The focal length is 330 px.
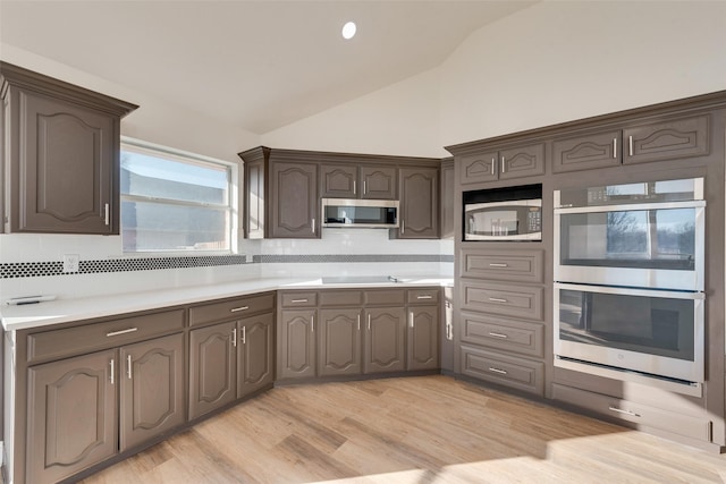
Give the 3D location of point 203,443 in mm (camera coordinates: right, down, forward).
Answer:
(-1008, 1278, 2076)

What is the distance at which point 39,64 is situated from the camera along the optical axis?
1996mm

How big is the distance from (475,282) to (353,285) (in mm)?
1078

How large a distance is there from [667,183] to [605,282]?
73 centimetres

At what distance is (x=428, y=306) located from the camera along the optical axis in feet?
10.2

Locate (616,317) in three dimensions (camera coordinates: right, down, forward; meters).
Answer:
(1.74, 0.52, 2.25)

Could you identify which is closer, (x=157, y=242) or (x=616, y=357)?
(x=616, y=357)

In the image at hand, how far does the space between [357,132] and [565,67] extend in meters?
2.05

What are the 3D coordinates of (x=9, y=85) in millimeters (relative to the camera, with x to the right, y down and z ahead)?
(-1776, -787, 1649)

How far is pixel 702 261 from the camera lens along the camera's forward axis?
6.47ft

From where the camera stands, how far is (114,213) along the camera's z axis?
2055 millimetres

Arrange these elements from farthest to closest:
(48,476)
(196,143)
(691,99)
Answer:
(196,143), (691,99), (48,476)

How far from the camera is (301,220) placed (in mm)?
3227

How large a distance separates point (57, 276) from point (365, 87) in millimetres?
3094

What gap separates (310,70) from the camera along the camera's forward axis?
2799mm

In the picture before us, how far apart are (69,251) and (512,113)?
381cm

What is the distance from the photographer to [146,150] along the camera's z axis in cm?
262

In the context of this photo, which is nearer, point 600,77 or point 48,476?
point 48,476

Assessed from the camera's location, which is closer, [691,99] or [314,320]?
[691,99]

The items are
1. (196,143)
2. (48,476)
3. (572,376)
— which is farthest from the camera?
(196,143)

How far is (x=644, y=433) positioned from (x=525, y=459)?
94cm

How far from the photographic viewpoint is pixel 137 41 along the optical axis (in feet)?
6.72

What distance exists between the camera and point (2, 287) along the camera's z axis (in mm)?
1869
